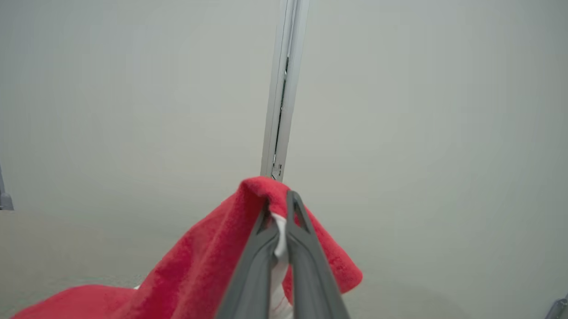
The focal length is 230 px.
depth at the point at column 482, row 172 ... 59.3 cm
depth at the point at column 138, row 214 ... 70.8 cm
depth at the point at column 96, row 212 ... 71.9 cm
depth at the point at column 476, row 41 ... 53.9 cm
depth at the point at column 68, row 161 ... 69.3 cm
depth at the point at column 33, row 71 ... 64.7 cm
